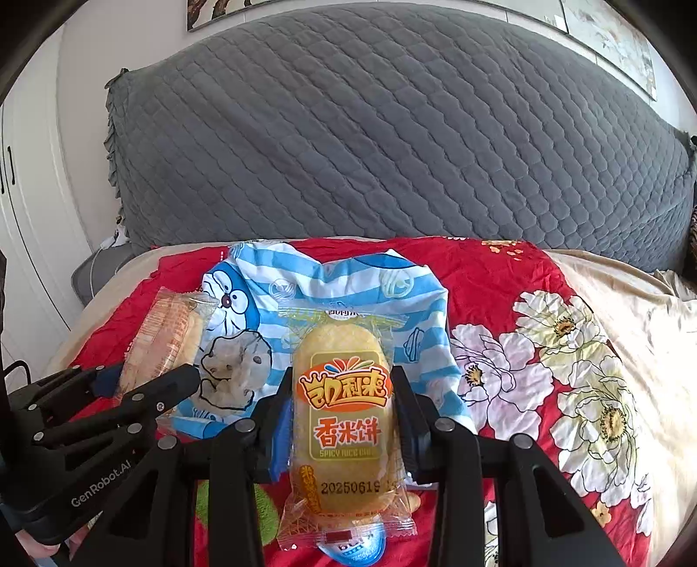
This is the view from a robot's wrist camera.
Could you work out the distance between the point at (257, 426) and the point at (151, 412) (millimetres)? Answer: 67
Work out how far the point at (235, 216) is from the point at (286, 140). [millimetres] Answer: 216
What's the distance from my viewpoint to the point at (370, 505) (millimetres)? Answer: 73
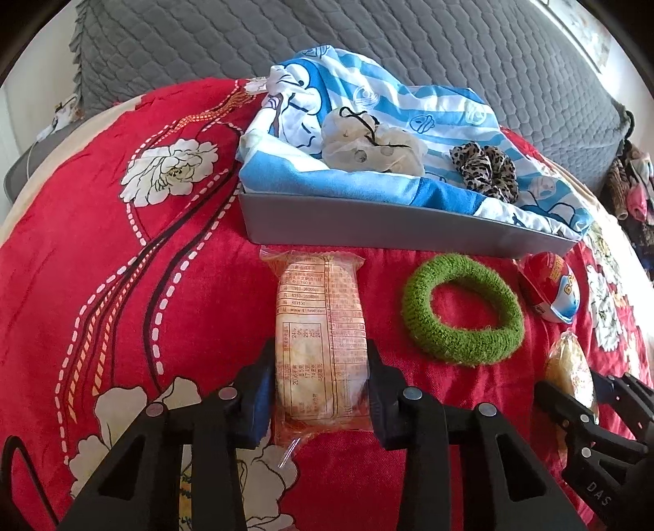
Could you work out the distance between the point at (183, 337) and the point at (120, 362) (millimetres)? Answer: 40
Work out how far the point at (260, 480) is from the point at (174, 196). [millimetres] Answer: 184
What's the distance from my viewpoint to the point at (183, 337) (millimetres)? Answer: 113
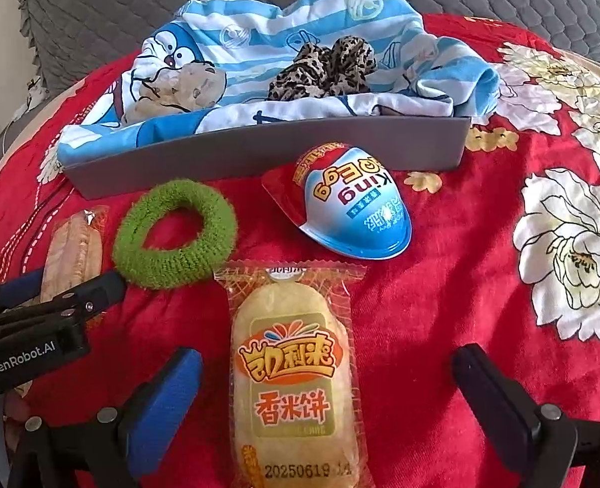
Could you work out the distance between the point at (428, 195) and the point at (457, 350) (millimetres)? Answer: 89
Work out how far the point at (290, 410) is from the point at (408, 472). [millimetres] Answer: 51
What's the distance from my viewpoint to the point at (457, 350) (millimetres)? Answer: 98
